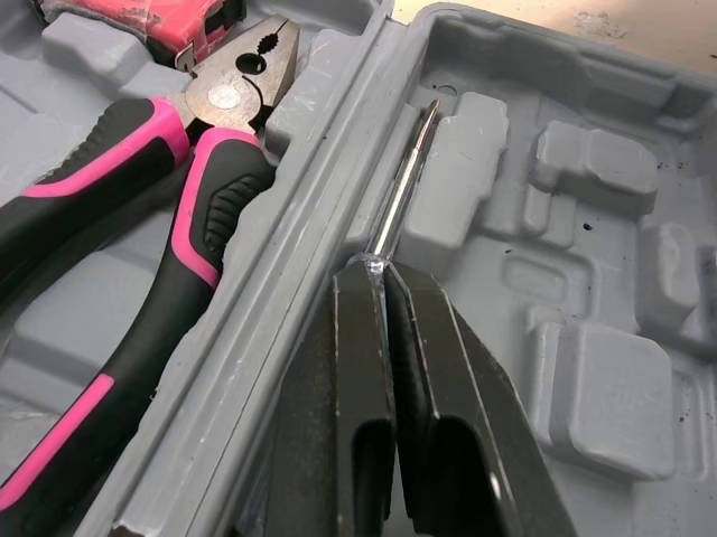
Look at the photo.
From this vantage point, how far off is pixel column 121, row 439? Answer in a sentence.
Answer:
The depth is 8.3 cm.
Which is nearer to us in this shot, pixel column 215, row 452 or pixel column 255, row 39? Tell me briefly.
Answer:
Pixel column 215, row 452, I think.
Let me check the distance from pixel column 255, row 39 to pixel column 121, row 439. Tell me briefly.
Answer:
About 11.6 cm, straight-line.
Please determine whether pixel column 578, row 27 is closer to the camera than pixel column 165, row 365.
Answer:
no
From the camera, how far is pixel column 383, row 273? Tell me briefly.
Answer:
Approximately 9.8 cm.
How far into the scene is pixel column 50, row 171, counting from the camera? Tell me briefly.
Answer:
Somewhere near 10.5 cm.
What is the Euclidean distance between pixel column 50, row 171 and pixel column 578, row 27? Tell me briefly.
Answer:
Roughly 21.7 cm.
